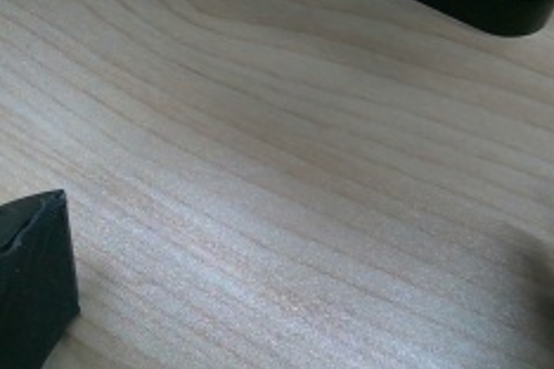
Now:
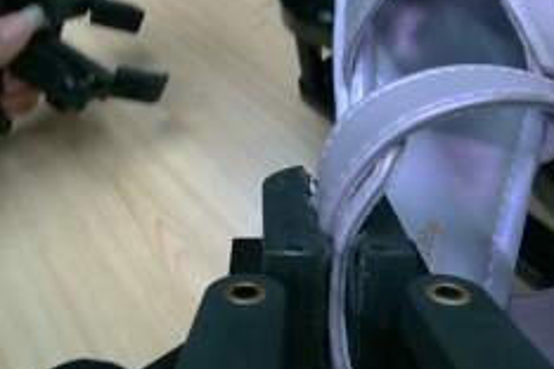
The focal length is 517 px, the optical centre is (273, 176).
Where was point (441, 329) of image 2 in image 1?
on the gripper
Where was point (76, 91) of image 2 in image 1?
out of view
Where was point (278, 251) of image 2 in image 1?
on the gripper
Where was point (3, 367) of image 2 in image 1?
out of view
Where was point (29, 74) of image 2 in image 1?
out of view
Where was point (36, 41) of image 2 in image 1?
out of view
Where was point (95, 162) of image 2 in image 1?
out of view
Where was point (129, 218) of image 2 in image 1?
out of view
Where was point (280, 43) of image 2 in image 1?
out of view
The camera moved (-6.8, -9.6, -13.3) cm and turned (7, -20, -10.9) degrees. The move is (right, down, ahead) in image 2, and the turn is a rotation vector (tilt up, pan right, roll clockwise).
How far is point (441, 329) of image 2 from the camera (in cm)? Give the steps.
Same point in image 1: it moves with the camera, so can't triangulate
Depth: about 6.5 cm
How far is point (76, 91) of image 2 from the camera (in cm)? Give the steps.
Same point in image 1: out of view, so can't triangulate
Depth: about 32.4 cm
